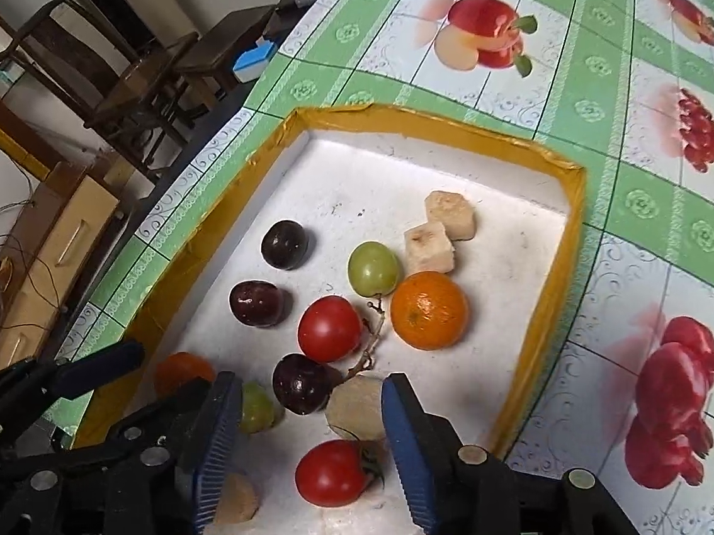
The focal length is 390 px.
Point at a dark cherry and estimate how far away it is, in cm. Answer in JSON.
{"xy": [257, 301], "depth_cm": 20.2}
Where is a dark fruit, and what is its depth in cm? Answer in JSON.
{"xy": [285, 242], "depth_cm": 21.3}
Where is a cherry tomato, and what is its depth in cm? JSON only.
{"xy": [330, 325], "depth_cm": 17.9}
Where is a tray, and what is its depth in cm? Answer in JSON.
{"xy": [352, 174], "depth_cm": 24.0}
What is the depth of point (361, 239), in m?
0.22
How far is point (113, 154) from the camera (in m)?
1.69
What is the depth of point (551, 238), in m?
0.18
